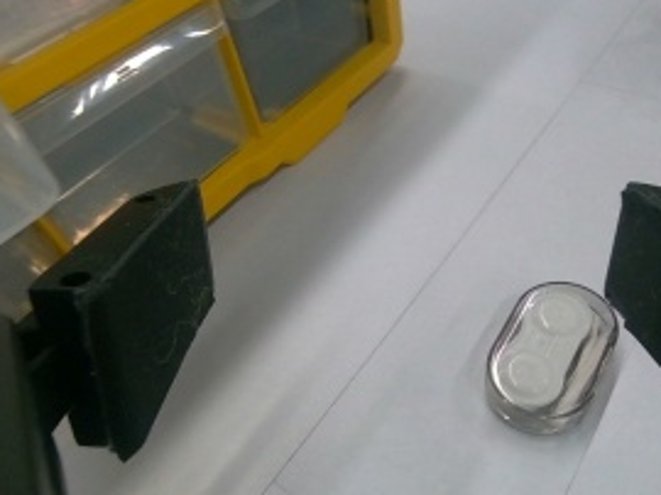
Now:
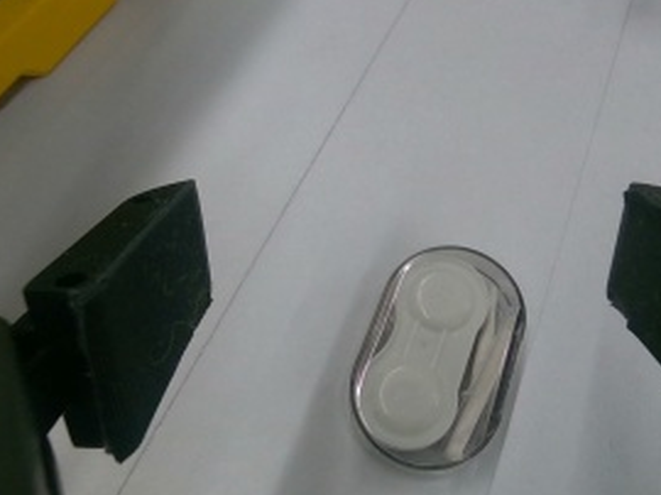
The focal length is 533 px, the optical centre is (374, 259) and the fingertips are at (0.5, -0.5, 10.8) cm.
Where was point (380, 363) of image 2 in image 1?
[510, 350]
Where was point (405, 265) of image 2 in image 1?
[530, 292]
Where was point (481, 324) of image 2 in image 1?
[585, 334]
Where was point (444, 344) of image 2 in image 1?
[556, 344]
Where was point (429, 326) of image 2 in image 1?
[547, 332]
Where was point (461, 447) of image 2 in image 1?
[565, 410]
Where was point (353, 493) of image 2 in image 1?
[483, 441]
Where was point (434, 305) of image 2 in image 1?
[551, 319]
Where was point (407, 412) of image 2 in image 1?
[527, 382]
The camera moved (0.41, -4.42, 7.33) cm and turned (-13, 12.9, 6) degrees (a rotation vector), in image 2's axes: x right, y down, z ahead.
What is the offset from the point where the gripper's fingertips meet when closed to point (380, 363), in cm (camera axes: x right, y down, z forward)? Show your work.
In image 1: (510, 350)
Lens distortion: small
Corrected for the turn = (510, 350) rotated by (13, -12.9, -6) degrees = (388, 219)
Parallax in y = 219 - 363 = -144 px
Pixels from centre = 219 - 259 = -40 px
Depth = (focal length · move down - pixels from centre · move ahead) / parallax = (533 · (-4.42) - (-40) · 7.33) / (-144) = (-2355.86 - (-293.2)) / (-144) = -2062.66 / (-144) = 14.3 cm
Right of the camera = (x - centre x) · depth / focal length = (380 - 374) · 14.3 / 533 = 0.2 cm
Down from the camera = (y - centre y) · depth / focal length = (363 - 259) · 14.3 / 533 = 2.8 cm
From the fingertips = (right, down, depth) - fingertips = (0.2, 2.8, 14.3) - (0.5, -0.5, 10.8) = (-0.3, 3.3, 3.5) cm
Is that point where the fingertips would close? no
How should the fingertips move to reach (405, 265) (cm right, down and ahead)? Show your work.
In image 1: (530, 292)
Lens distortion: small
Corrected for the turn = (530, 292) rotated by (13, -12.9, -6) degrees = (403, 161)
Parallax in y = 161 - 265 = -104 px
Pixels from centre = 161 - 259 = -98 px
Depth = (focal length · move down - pixels from centre · move ahead) / parallax = (533 · (-4.42) - (-98) · 7.33) / (-104) = (-2355.86 - (-718.34)) / (-104) = -1637.52 / (-104) = 15.7 cm
Right of the camera = (x - centre x) · depth / focal length = (405 - 374) · 15.7 / 533 = 0.9 cm
Down from the camera = (y - centre y) · depth / focal length = (265 - 259) · 15.7 / 533 = 0.2 cm
From the fingertips = (right, down, depth) - fingertips = (0.9, 0.2, 15.7) - (0.5, -0.5, 10.8) = (0.4, 0.7, 4.9) cm
Is that point where the fingertips would close? no
